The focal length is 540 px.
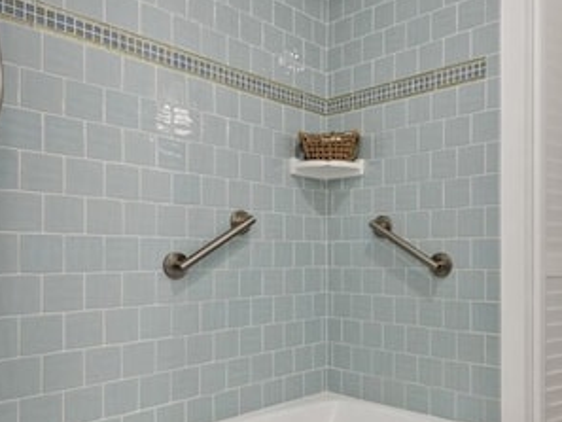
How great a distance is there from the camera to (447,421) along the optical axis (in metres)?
1.95

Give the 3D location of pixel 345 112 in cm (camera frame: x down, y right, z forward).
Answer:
(-43, 30, 246)

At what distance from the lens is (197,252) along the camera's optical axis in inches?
79.1

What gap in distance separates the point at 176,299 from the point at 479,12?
1543 millimetres

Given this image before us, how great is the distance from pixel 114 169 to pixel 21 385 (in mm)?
702

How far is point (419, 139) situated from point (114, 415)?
150cm

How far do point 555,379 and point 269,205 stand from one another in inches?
51.4

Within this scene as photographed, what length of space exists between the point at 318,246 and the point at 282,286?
28cm

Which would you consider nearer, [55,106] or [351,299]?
[55,106]

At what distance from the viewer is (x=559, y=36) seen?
78.2 inches

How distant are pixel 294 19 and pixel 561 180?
1312 millimetres

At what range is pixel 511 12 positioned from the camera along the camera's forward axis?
6.34 feet

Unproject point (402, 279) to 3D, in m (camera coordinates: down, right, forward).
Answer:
(0.29, 0.51, 2.18)

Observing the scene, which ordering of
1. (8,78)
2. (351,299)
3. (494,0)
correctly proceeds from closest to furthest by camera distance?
(8,78)
(494,0)
(351,299)

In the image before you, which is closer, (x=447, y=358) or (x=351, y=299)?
(x=447, y=358)

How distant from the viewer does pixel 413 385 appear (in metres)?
2.10

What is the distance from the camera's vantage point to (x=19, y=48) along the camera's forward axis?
168 centimetres

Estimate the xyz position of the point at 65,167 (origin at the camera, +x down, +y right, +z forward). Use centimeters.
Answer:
(-12, -63, 174)

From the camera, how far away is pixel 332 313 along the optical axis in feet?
8.05

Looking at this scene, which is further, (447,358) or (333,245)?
(333,245)

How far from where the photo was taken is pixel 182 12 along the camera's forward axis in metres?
2.06

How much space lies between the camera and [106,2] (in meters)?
1.87

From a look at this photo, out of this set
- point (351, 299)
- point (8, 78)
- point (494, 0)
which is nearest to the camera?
point (8, 78)
